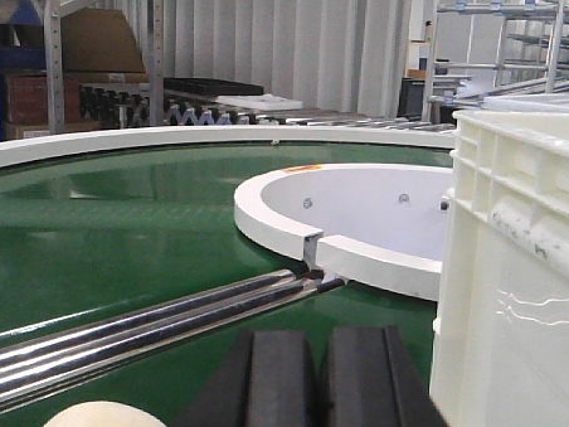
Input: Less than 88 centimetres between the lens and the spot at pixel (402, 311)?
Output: yep
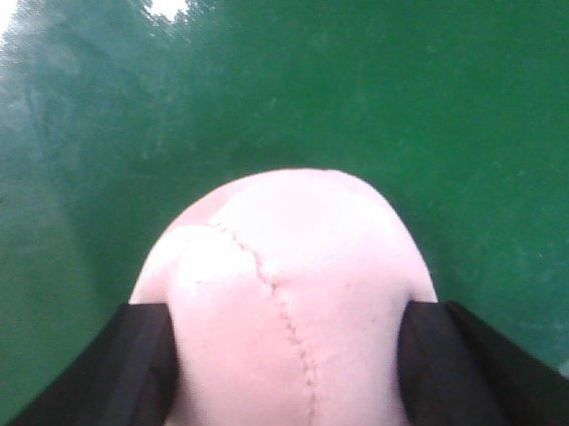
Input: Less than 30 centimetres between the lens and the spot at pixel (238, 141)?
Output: yep
